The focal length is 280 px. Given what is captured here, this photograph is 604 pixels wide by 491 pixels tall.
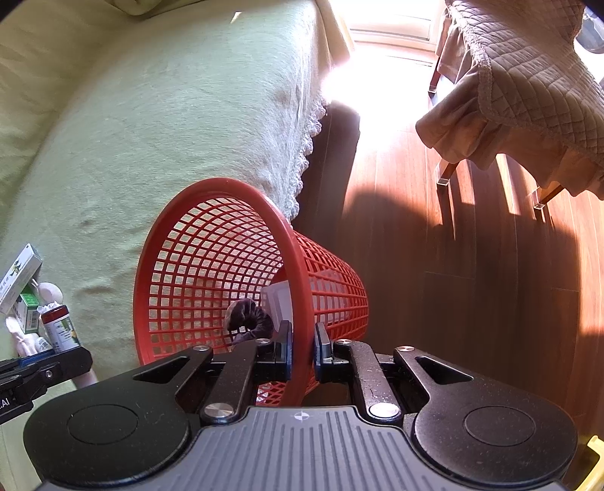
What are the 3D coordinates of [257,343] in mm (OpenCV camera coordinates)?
(-15, 28, 95)

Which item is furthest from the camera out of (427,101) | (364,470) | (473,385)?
(427,101)

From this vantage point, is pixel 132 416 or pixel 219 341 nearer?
pixel 132 416

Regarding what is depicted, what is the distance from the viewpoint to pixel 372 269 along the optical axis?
2.269ft

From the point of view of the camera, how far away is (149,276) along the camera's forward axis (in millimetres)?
192

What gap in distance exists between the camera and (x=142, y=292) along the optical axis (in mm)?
192

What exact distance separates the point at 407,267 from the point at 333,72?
1.869ft

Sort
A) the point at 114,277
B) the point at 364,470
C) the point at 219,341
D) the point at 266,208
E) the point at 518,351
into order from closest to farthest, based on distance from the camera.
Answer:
the point at 364,470 → the point at 266,208 → the point at 219,341 → the point at 114,277 → the point at 518,351

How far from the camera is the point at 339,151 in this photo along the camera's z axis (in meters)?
0.779

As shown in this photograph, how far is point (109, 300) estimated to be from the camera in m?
0.303

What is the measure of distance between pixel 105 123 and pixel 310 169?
558 millimetres

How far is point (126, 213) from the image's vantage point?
32.2 cm

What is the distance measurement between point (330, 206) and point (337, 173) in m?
0.107

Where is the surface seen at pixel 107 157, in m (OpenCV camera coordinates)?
(-0.312, -0.171, 0.349)

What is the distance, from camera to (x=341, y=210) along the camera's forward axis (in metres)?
0.738

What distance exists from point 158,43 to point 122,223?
43.6cm

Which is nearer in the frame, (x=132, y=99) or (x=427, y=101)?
(x=132, y=99)

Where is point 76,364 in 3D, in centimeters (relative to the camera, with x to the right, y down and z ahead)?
(-29.7, 13.4, 26.5)

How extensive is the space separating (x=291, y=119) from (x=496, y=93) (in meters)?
0.369

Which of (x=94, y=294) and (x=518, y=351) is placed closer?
(x=94, y=294)

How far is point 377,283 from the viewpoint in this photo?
68.2cm

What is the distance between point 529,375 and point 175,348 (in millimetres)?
870

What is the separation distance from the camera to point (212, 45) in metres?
0.382
